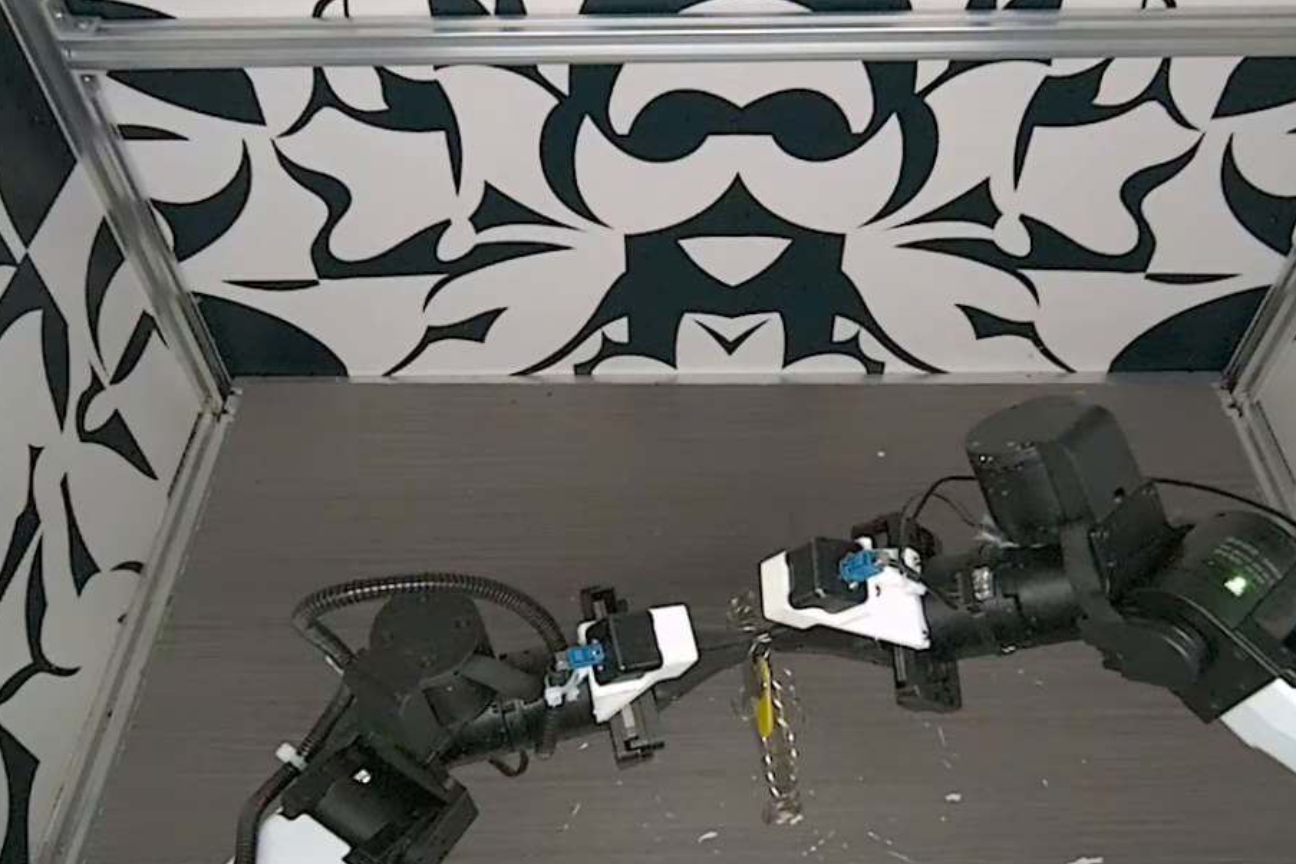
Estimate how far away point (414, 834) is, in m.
0.56
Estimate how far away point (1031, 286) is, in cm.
119.1
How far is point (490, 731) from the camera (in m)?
0.60
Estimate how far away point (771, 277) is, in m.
1.17
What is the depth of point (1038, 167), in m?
1.07
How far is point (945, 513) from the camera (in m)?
0.57
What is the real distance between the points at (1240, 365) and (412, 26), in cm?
96.2
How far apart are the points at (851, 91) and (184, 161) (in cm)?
64.0
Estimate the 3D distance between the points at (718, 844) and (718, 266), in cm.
59.1
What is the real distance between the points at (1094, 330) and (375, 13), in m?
0.81
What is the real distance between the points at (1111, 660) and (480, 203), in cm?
80.8
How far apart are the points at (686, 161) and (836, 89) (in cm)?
15.6
